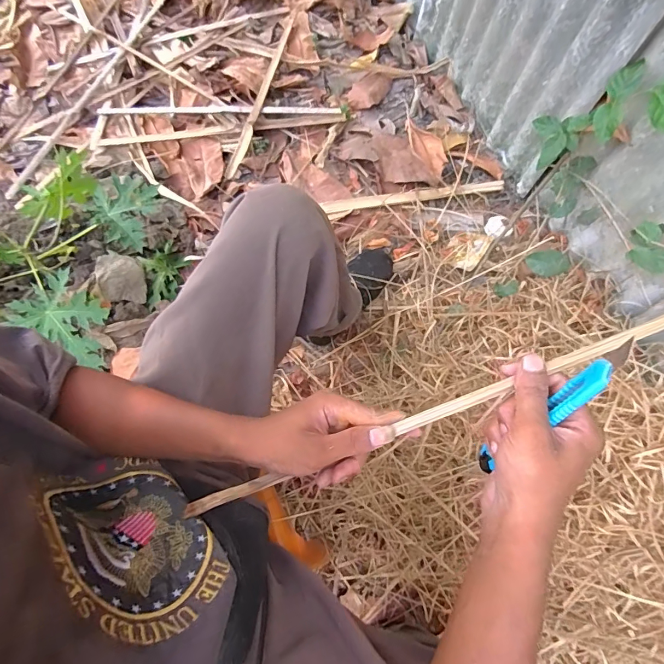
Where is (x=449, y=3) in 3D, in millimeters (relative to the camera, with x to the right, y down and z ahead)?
(288, -807, 1029)

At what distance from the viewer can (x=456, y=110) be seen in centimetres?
105.7

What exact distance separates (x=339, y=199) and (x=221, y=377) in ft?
2.133

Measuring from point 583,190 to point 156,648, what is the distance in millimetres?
976

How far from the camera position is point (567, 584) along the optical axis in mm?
589

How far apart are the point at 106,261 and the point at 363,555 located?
27.92 inches

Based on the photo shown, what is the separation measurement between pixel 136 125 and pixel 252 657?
1.117 m

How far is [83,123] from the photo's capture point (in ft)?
3.417

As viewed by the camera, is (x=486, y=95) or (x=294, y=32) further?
(x=294, y=32)

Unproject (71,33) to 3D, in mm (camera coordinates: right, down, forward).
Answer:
(-693, -795, 1116)

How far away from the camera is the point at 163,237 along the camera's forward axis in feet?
2.933

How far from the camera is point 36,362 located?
1.236 feet

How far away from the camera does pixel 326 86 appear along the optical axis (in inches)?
44.44

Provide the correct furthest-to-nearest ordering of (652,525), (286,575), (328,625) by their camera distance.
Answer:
1. (652,525)
2. (286,575)
3. (328,625)

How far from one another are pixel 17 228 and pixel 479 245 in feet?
3.239

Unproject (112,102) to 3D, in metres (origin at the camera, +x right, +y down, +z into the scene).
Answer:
(-0.555, -0.580, 1.060)

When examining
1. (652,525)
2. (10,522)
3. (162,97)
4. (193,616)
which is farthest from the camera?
(162,97)

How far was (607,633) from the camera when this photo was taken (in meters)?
0.550

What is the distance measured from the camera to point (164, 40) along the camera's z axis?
1137mm

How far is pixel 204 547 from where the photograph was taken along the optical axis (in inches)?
14.46

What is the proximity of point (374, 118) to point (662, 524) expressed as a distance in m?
1.006

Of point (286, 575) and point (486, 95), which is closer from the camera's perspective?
point (286, 575)

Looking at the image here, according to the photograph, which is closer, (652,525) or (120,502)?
(120,502)
